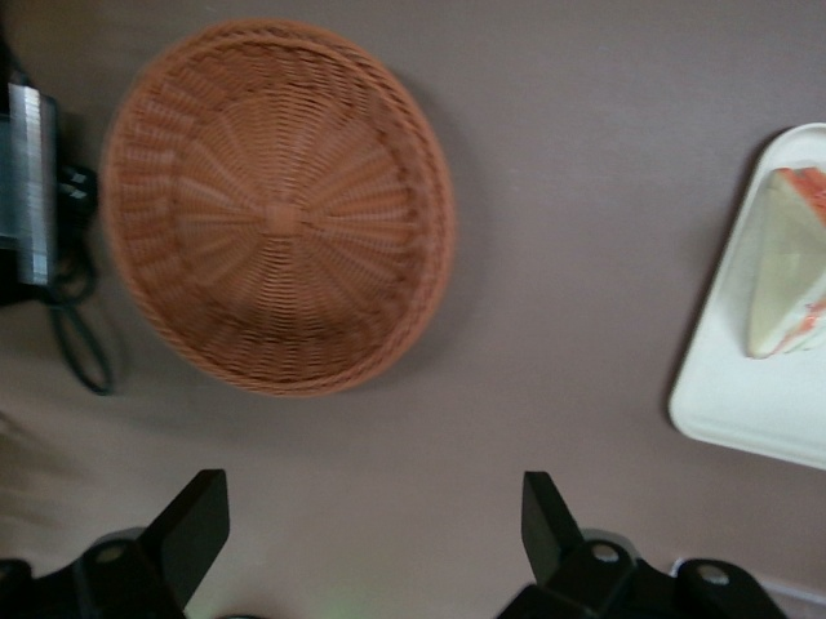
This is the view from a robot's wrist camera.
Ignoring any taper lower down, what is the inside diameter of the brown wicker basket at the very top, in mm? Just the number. 275
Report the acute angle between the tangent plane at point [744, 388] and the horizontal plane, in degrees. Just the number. 1
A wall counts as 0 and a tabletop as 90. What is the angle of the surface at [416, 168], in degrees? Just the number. 32
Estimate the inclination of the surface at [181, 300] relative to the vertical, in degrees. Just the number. 37
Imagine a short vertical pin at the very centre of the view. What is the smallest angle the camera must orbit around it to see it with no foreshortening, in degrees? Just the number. 73
